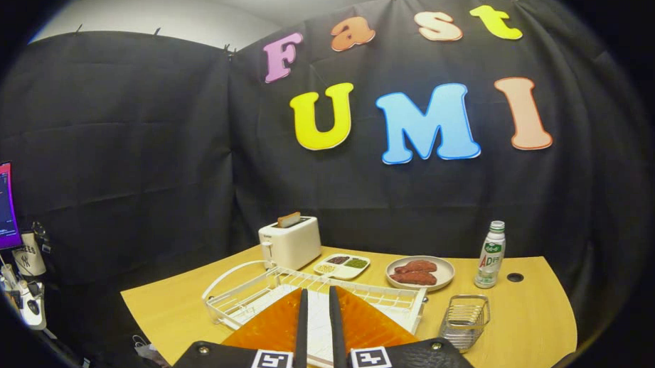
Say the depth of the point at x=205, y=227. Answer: Estimated at 1107 millimeters.
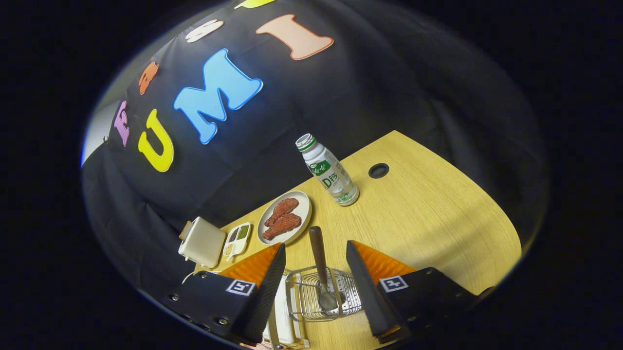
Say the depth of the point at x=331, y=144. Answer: Estimated at 533 millimeters.
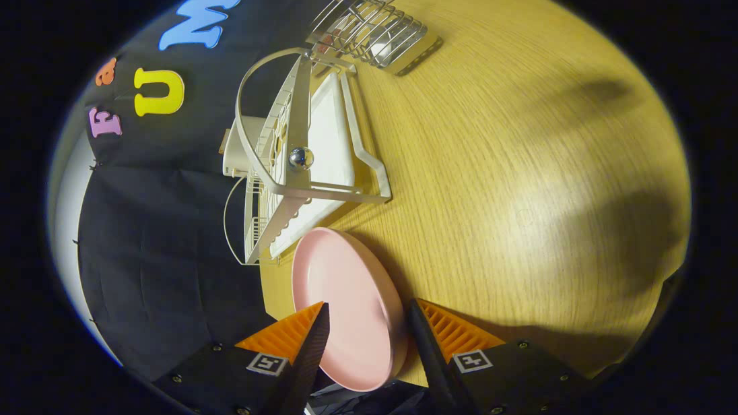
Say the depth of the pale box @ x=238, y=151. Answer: Estimated at 533 millimeters.
